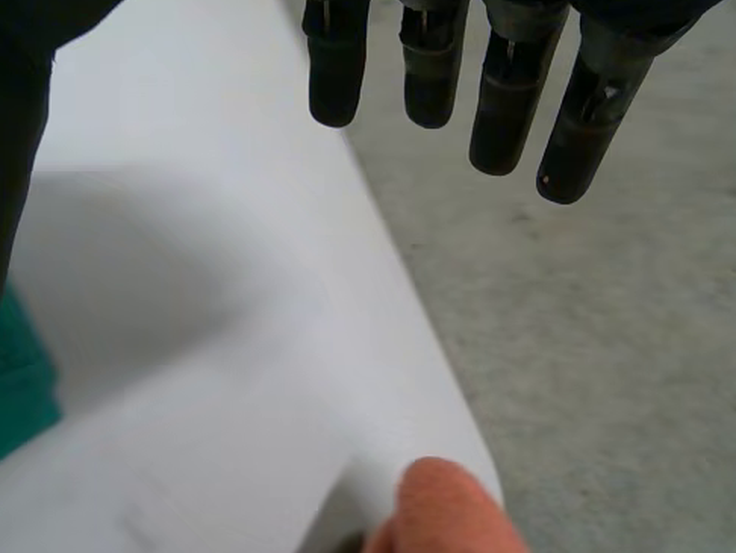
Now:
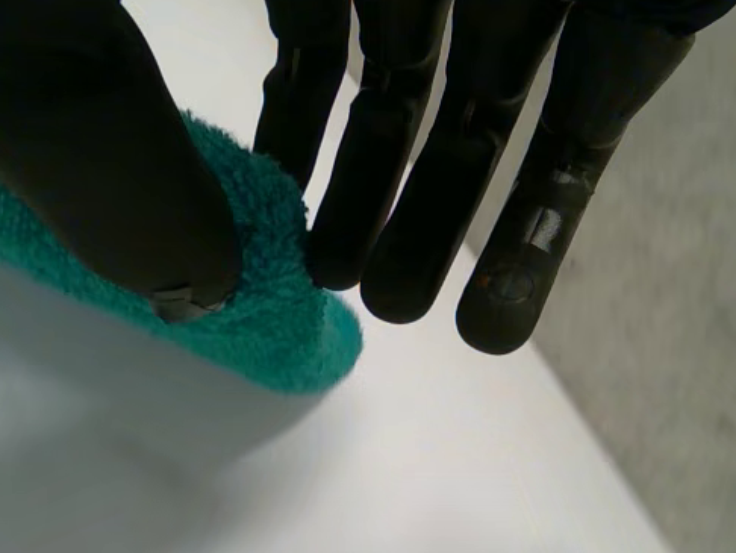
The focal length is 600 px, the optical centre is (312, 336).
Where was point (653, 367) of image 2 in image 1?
[458, 143]
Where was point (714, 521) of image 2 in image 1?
[489, 323]
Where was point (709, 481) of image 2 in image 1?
[493, 279]
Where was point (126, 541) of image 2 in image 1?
out of view
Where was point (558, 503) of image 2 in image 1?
[306, 277]
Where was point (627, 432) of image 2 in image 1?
[419, 220]
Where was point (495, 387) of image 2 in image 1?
[250, 124]
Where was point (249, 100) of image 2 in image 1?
out of view
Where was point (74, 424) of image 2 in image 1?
out of view
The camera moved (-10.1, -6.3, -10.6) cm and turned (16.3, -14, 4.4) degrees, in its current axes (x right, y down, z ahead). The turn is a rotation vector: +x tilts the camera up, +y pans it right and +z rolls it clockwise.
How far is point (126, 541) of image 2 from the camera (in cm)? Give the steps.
Match in image 1: out of view, so can't triangulate
Depth ≈ 19.4 cm
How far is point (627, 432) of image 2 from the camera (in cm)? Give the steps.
Match in image 1: (419, 220)
Lens distortion: small
Without the rotation = (419, 220) rotated by (-16.3, 14, -4.4) degrees = (575, 376)
Shift in y = 376 - 432 = -56 px
Pixels from centre = 376 - 336 = 40 px
Depth = (focal length · move down - pixels from centre · move ahead) / shift = (600 · (-6.3) - 40 · (-10.6)) / (-56) = (-3780 - (-424)) / (-56) = -3356 / (-56) = 59.9 cm
